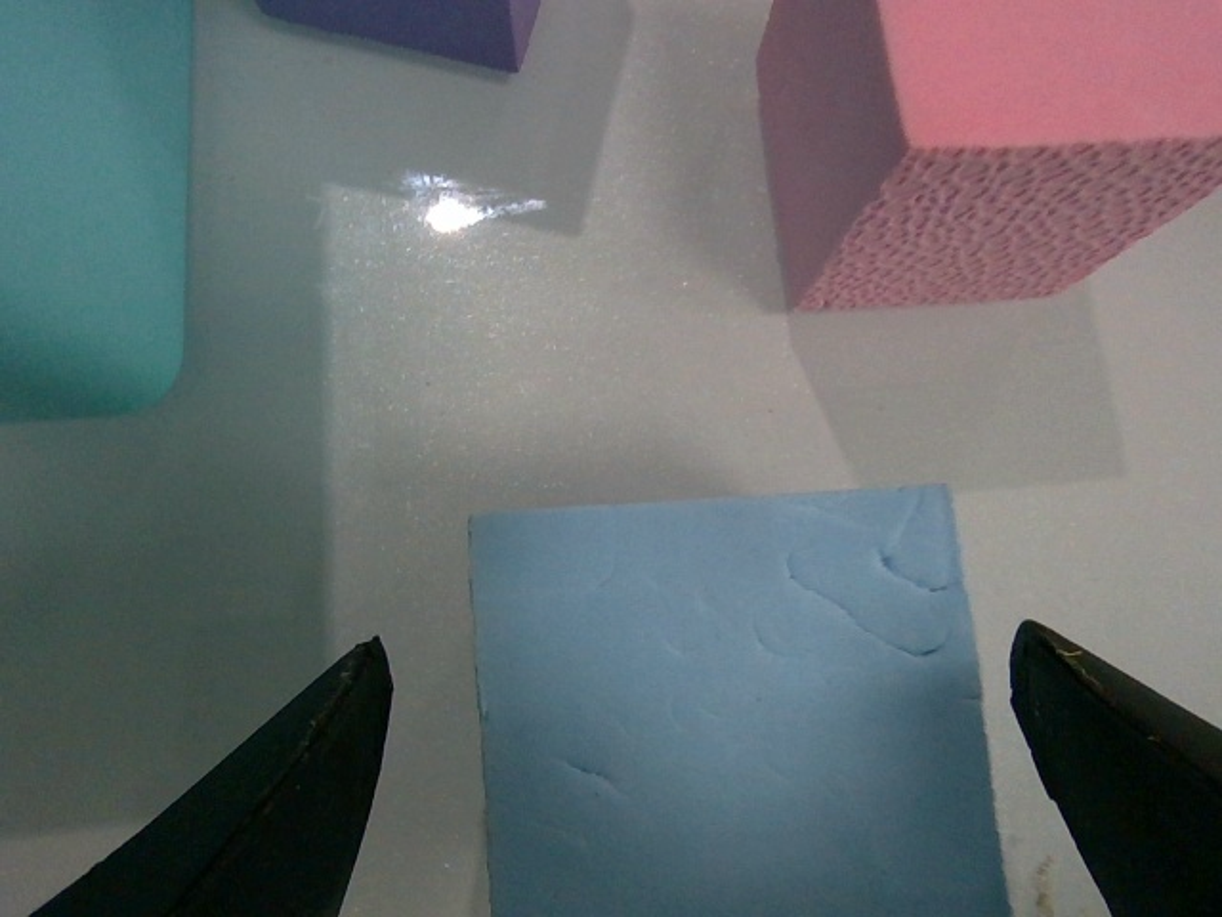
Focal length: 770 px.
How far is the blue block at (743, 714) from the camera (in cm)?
9.0
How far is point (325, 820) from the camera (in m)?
0.081
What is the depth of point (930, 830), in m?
0.086
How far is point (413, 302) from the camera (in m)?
0.163
